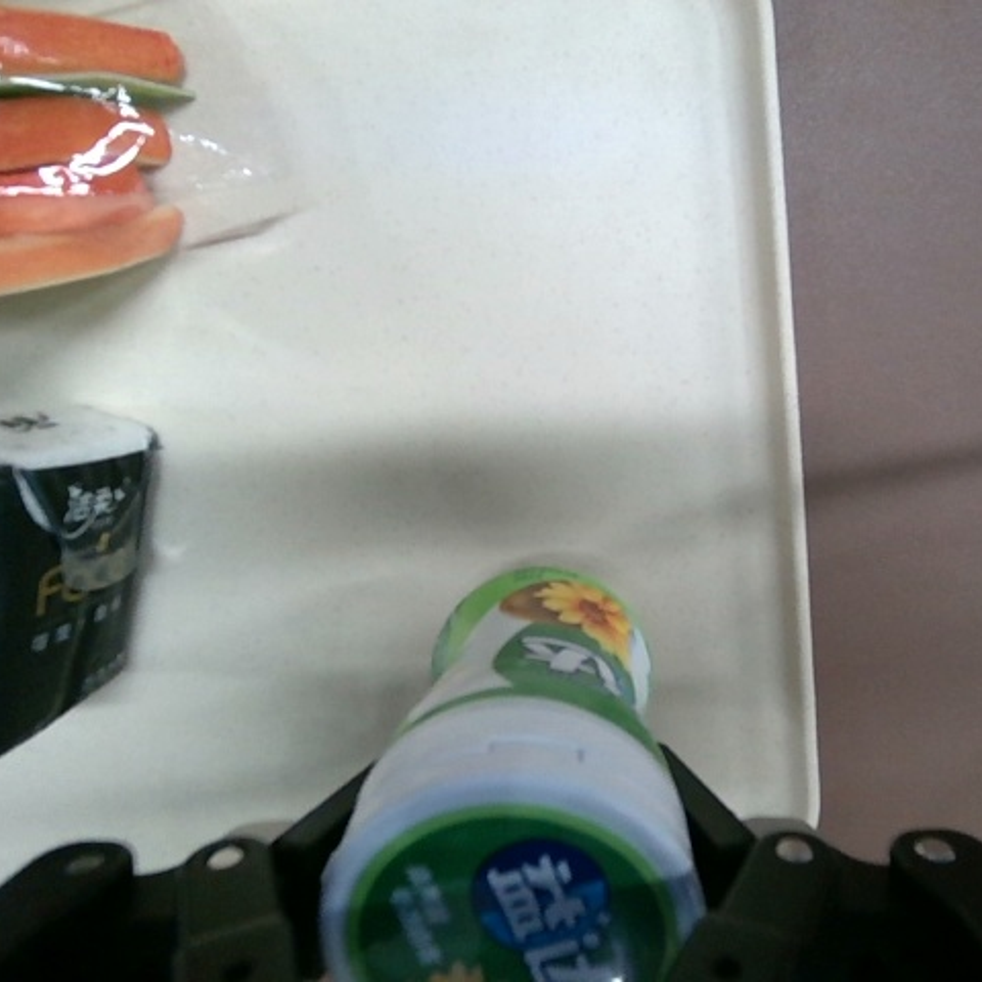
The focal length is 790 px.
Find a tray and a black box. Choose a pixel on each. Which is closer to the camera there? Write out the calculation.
Tray: pixel (539, 307), depth: about 20.0 cm
Black box: pixel (27, 586), depth: about 16.8 cm
Depths: 16.8 < 20.0
Closer to the camera: black box
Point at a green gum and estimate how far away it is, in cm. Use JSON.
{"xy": [530, 786], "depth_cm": 9.8}
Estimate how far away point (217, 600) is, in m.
0.217
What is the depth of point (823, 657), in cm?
22.2
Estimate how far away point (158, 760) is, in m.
0.228
